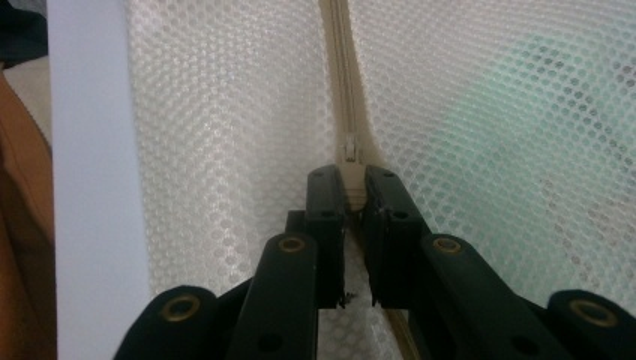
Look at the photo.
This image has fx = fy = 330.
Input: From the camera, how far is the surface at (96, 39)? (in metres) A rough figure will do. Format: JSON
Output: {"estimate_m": 0.13}
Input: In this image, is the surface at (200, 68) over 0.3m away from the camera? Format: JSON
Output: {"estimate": false}
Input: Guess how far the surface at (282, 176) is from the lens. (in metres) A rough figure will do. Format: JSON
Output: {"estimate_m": 0.10}
